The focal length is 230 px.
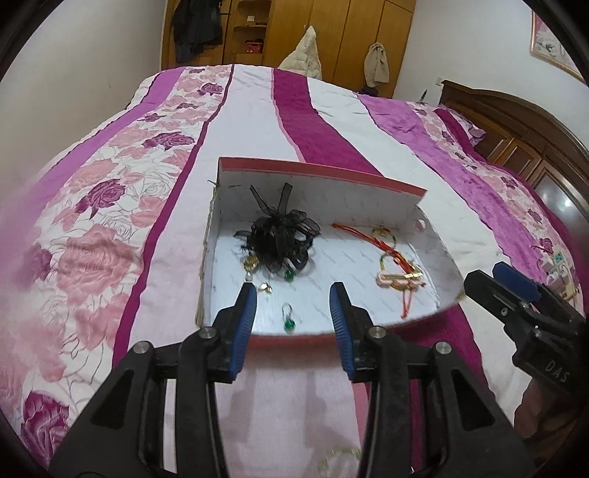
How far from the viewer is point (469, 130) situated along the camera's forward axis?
103.9 cm

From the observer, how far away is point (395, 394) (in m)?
0.044

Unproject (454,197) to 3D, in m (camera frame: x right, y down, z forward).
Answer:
(0.429, -0.098, 0.476)

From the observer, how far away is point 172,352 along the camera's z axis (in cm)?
6.7

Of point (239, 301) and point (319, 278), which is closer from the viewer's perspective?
point (239, 301)

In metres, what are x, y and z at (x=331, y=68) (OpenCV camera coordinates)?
(0.440, -1.803, 1.940)

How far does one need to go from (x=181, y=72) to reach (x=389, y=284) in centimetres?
120.8

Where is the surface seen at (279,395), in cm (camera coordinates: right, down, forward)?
(-0.9, 12.5, 14.3)

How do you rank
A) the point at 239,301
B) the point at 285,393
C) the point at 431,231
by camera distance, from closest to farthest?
1. the point at 239,301
2. the point at 285,393
3. the point at 431,231

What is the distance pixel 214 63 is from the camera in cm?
209.6

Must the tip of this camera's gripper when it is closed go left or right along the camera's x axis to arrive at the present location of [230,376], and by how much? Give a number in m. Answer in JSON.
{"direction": "left", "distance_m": 0.019}

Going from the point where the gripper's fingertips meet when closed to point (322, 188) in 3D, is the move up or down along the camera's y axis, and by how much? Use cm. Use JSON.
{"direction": "up", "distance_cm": 8.8}

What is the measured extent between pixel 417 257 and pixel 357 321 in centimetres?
26.0

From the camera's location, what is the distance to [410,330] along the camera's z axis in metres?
0.201

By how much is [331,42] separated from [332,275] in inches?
101.19

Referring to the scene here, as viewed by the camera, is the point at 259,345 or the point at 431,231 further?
the point at 431,231

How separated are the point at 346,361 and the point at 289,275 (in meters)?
0.159

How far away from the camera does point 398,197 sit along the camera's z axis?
0.273 meters

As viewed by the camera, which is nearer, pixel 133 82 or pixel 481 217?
pixel 481 217

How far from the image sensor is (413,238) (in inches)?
11.67

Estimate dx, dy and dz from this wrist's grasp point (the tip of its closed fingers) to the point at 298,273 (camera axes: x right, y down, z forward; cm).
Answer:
(0.8, 0.6, 10.3)

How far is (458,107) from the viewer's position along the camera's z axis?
119.8 centimetres

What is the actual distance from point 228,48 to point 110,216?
9.468ft

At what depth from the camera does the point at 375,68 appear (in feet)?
6.147

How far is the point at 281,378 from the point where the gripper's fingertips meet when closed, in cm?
8.4

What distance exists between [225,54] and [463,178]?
282.5cm

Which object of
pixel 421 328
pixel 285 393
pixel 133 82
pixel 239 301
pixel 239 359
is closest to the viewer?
pixel 239 359
